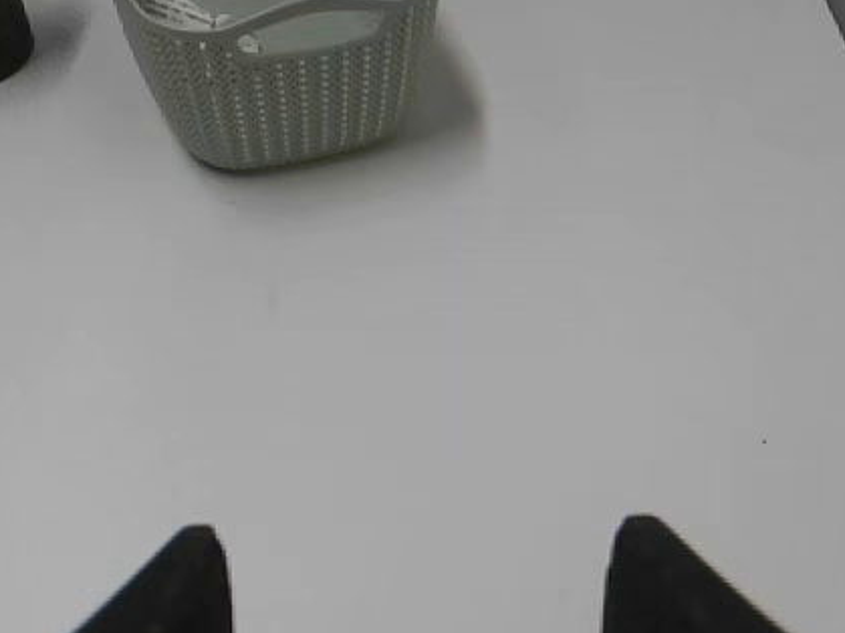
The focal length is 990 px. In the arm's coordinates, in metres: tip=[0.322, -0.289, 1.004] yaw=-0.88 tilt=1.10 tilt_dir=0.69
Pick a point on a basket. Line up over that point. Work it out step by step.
Basket: pixel (313, 71)
Going straight down, the gripper lands: below the picture
Error right in the picture: about -0.044 m
Error up in the picture: about 0.336 m
Picture right, in the arm's axes = (cos(yaw), sin(yaw)) = (cos(-0.88), sin(-0.88)) = (0.637, -0.771)
Picture up, in the arm's axes = (-sin(yaw), cos(yaw)) = (0.771, 0.637)
Move = error right * picture right + error up * picture up = -0.044 * (0.637, -0.771) + 0.336 * (0.771, 0.637) = (0.231, 0.248) m
Target = tip + move = (0.322, -0.289) + (0.231, 0.248) = (0.553, -0.041) m
Distance to move = sqrt(0.231^2 + 0.248^2) = 0.339 m
Lined up to begin with (within 0.02 m)? 0.339 >= 0.02, so no
